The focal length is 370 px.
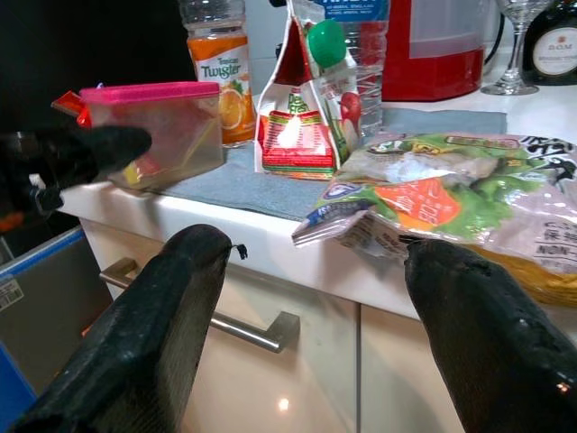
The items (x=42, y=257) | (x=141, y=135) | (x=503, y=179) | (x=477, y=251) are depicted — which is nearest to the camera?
(x=477, y=251)

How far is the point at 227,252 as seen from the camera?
0.330 feet

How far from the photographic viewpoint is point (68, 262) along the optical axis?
0.398m

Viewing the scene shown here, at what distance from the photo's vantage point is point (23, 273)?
1.198ft

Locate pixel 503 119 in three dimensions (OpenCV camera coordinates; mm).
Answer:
(212, -91, 354)

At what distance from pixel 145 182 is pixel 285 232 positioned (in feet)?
0.357

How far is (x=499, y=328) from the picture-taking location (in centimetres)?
6.2

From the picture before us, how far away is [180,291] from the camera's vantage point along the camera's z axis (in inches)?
2.64

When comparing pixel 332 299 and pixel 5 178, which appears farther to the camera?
pixel 332 299

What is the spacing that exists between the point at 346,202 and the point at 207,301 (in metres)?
0.083

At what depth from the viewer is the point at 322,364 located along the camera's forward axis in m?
0.271

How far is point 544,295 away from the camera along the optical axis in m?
0.126

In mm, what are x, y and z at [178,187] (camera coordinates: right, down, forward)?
(-79, -19, 265)

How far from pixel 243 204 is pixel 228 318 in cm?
9.8

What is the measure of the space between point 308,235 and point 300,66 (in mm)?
136

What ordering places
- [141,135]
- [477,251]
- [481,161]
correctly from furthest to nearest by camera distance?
[141,135] → [481,161] → [477,251]

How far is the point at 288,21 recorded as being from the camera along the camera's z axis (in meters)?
0.222

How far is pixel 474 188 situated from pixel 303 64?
139mm

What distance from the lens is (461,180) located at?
0.545 ft

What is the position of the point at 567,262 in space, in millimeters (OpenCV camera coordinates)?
(93, 17, 121)

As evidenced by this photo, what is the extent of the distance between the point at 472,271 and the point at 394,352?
0.171 metres

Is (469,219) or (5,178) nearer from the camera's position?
(469,219)
